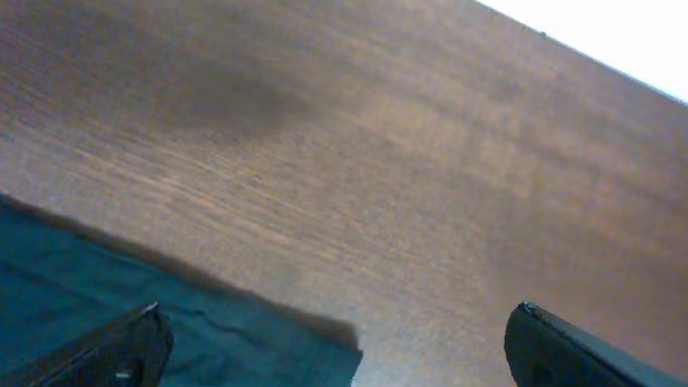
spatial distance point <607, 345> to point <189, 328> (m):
0.204
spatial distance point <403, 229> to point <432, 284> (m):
0.041
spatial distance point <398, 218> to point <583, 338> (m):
0.180
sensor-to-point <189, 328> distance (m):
0.211
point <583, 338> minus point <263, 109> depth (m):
-0.175
